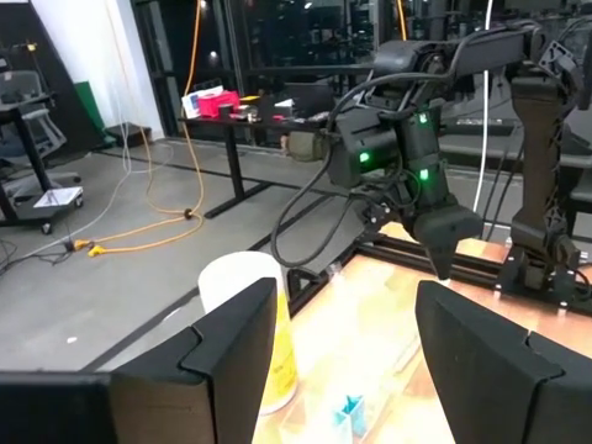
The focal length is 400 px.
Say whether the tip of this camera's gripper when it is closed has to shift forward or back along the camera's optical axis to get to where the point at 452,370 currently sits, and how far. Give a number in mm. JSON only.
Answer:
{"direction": "back", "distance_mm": 26}

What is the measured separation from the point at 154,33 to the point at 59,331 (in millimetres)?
4228

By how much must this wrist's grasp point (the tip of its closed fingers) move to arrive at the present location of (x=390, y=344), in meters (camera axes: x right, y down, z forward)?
(0.145, 0.186, 0.555)

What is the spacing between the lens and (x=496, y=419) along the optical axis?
6.7 cm

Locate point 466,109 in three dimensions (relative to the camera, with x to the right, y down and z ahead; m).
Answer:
(0.552, -0.364, 1.270)

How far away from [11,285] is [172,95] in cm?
346.7

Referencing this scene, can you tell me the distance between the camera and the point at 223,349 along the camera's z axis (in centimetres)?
6.6

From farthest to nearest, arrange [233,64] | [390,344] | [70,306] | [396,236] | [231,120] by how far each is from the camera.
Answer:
[233,64] > [231,120] > [70,306] > [396,236] > [390,344]

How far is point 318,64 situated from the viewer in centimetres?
392.1

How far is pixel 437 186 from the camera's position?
0.442 meters

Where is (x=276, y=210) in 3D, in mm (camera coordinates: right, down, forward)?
(-154, -95, 3260)

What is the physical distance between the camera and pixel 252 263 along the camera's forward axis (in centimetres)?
53.8

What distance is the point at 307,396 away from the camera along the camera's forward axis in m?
0.589

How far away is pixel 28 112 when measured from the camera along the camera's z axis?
343.9 centimetres

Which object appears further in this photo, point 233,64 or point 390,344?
point 233,64

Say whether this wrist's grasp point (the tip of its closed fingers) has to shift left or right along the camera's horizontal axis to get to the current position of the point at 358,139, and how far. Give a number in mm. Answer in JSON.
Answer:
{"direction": "right", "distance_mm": 52}

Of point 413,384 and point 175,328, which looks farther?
point 175,328

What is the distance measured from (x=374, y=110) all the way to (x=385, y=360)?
0.403 meters

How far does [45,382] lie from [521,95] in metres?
0.639

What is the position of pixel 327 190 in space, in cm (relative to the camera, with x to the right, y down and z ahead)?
(27.1, -26.9, 342.4)

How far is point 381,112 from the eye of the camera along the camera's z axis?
425 mm

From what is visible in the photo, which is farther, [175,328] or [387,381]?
[175,328]

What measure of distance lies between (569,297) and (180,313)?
6.255 ft

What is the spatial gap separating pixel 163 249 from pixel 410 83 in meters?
2.682

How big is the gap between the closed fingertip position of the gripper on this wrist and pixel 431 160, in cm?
36.7

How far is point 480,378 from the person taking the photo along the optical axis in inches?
2.84

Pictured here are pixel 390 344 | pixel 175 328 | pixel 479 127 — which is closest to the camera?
pixel 390 344
